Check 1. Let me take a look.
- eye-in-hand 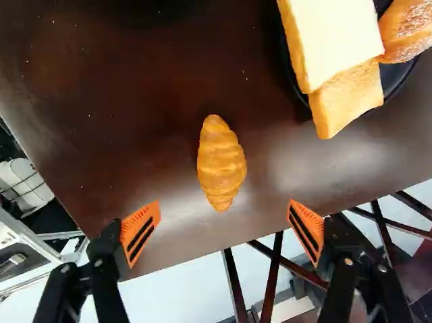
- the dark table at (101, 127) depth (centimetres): 18
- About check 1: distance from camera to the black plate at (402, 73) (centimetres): 23
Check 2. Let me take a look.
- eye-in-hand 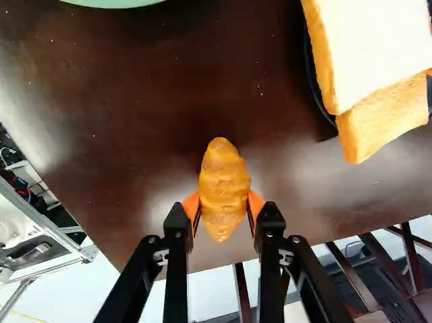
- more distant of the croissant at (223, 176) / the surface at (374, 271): surface at (374, 271)
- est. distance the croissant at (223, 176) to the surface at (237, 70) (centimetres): 10
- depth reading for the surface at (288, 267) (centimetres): 12
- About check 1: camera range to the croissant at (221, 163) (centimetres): 19
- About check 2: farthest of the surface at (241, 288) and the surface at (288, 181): surface at (241, 288)
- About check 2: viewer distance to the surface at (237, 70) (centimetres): 16
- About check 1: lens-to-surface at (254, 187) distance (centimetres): 27
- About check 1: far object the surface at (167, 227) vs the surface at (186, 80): surface at (167, 227)
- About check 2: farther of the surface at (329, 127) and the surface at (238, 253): surface at (238, 253)
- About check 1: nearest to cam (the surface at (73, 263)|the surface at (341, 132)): surface at (73, 263)
